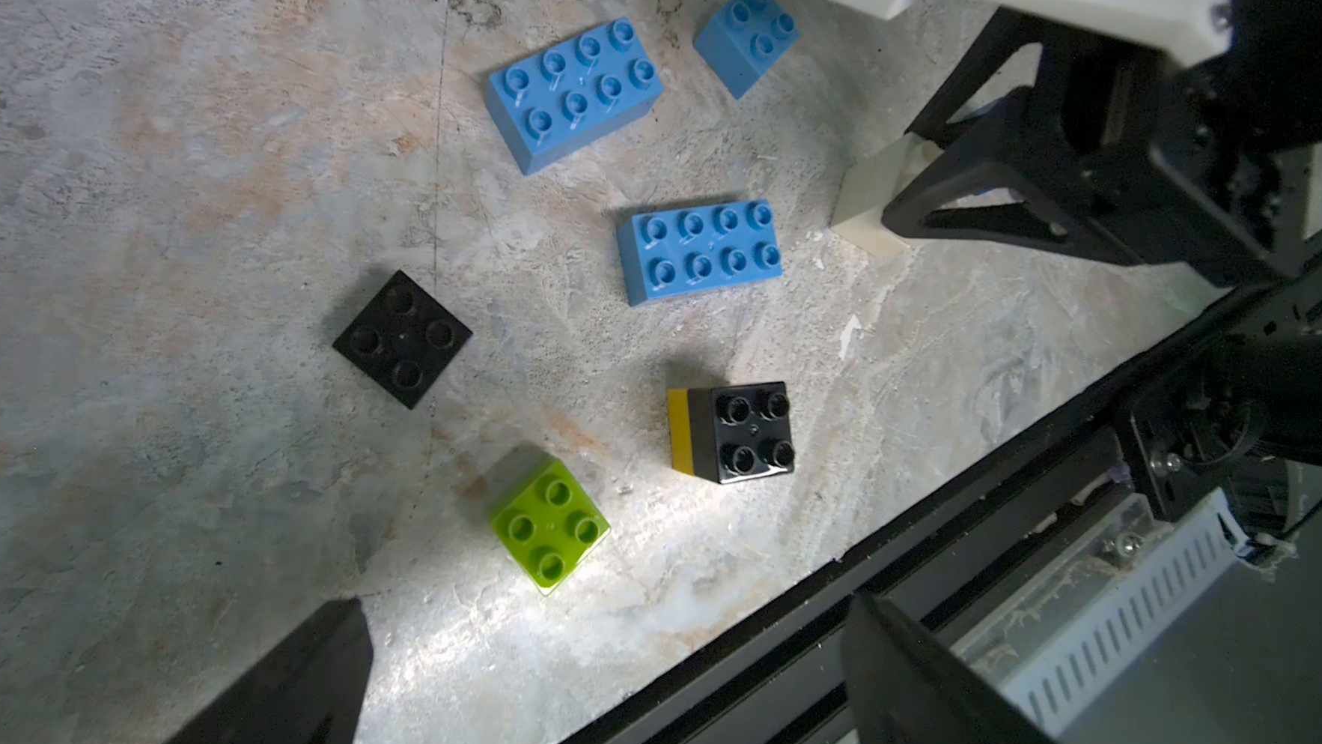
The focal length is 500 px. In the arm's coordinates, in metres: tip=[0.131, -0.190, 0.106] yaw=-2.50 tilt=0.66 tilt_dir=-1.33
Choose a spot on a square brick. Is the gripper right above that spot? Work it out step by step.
Square brick: pixel (745, 38)
Spot straight below the gripper: (536, 527)
Error right in the picture ≈ 0.088 m
Error up in the picture ≈ 0.186 m
Picture right, in the arm's axes = (cos(yaw), sin(yaw)) = (cos(-2.50), sin(-2.50)) = (-0.801, -0.598)
Picture up, in the arm's axes = (-sin(yaw), cos(yaw)) = (0.598, -0.801)
Move = error right * picture right + error up * picture up = 0.088 * (-0.801, -0.598) + 0.186 * (0.598, -0.801) = (0.041, -0.202) m
Goal = tip + move = (0.131, -0.190) + (0.041, -0.202) = (0.172, -0.392) m
Distance to move = sqrt(0.041^2 + (-0.202)^2) = 0.206 m
Lined up (within 0.02 m)? 0.206 >= 0.02, so no
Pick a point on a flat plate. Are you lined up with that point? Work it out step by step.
Flat plate: pixel (403, 339)
Spot straight below the gripper: (536, 527)
Error right in the picture ≈ -0.045 m
Error up in the picture ≈ 0.059 m
Picture right, in the arm's axes = (cos(yaw), sin(yaw)) = (cos(-2.50), sin(-2.50)) = (-0.801, -0.598)
Picture up, in the arm's axes = (-sin(yaw), cos(yaw)) = (0.598, -0.801)
Move = error right * picture right + error up * picture up = -0.045 * (-0.801, -0.598) + 0.059 * (0.598, -0.801) = (0.071, -0.020) m
Goal = tip + move = (0.131, -0.190) + (0.071, -0.020) = (0.202, -0.210) m
Distance to move = sqrt(0.071^2 + (-0.020)^2) = 0.074 m
Lined up (within 0.02 m)? 0.074 >= 0.02, so no
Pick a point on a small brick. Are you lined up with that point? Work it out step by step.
Small brick: pixel (550, 527)
Spot straight below the gripper: (536, 527)
Error right in the picture ≈ 0.005 m
Error up in the picture ≈ -0.001 m
Picture right, in the arm's axes = (cos(yaw), sin(yaw)) = (cos(-2.50), sin(-2.50)) = (-0.801, -0.598)
Picture up, in the arm's axes = (-sin(yaw), cos(yaw)) = (0.598, -0.801)
Move = error right * picture right + error up * picture up = 0.005 * (-0.801, -0.598) + (-0.001) * (0.598, -0.801) = (-0.005, -0.002) m
Goal = tip + move = (0.131, -0.190) + (-0.005, -0.002) = (0.126, -0.192) m
Distance to move = sqrt((-0.005)^2 + (-0.002)^2) = 0.005 m
Lined up (within 0.02 m)? 0.005 < 0.02, so yes
